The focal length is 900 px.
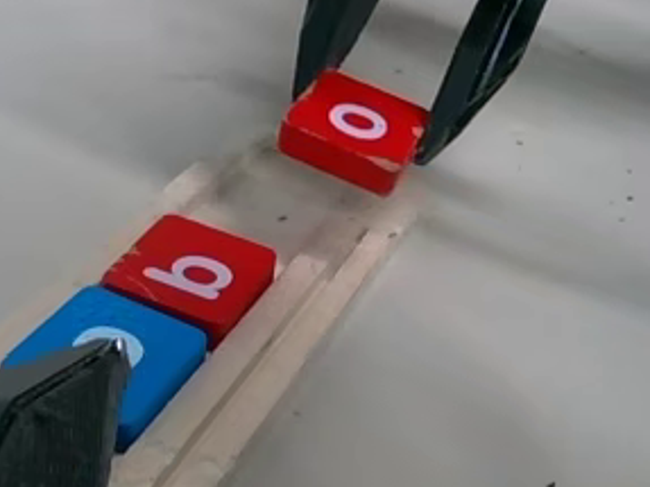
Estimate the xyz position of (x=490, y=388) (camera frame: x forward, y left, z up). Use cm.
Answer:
(20.6, -3.9, -3.4)

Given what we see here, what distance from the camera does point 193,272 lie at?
209 mm

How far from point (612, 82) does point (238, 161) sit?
0.18 m

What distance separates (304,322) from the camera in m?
0.21

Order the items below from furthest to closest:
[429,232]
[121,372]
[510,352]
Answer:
1. [429,232]
2. [510,352]
3. [121,372]

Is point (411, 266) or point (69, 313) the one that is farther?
point (411, 266)

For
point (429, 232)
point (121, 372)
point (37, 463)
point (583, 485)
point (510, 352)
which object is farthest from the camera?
point (429, 232)

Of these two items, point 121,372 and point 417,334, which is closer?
point 121,372

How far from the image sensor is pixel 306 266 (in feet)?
0.76

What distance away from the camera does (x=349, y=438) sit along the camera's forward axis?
0.19 m

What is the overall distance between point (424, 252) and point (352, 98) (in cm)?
4.7

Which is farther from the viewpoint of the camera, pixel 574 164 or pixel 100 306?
pixel 574 164

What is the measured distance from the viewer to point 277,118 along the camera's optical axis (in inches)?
11.35

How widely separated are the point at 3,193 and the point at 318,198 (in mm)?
84

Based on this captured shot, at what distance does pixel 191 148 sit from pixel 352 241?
0.192ft

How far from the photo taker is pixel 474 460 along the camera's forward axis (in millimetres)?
186

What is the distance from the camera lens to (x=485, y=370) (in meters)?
0.21

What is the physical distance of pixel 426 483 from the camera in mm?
179

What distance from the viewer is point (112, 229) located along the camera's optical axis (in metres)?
0.23

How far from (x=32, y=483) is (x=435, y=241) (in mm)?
186

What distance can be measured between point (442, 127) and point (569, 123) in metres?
0.12

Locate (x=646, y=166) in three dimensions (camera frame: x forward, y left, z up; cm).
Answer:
(31.1, -11.3, 2.7)

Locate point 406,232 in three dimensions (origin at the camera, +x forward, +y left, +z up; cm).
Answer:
(25.2, -2.3, 0.3)
